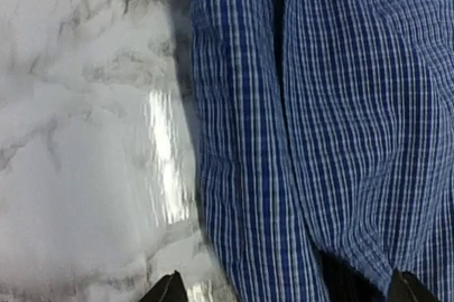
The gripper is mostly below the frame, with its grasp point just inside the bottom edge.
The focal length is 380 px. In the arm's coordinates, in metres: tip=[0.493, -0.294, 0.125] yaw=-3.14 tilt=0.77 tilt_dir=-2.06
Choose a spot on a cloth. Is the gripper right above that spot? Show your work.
Cloth: pixel (358, 158)
Going straight down, the gripper lands at: (201, 239)
Offset right in the picture ≈ 0.084 m
Offset up in the picture ≈ 0.045 m
Picture right, in the arm's axes = (cos(yaw), sin(yaw)) = (cos(-3.14), sin(-3.14)) = (-1.000, -0.002)
Picture up, in the arm's axes = (-sin(yaw), cos(yaw)) = (0.002, -1.000)
Move = offset right * picture right + offset up * picture up = 0.084 * (-1.000, -0.002) + 0.045 * (0.002, -1.000) = (-0.084, -0.045) m
Goal = tip + move = (0.493, -0.294) + (-0.084, -0.045) = (0.409, -0.339) m
Length of the move = sqrt((-0.084)^2 + (-0.045)^2) = 0.095 m
Lined up (within 0.02 m)? 0.095 >= 0.02, so no
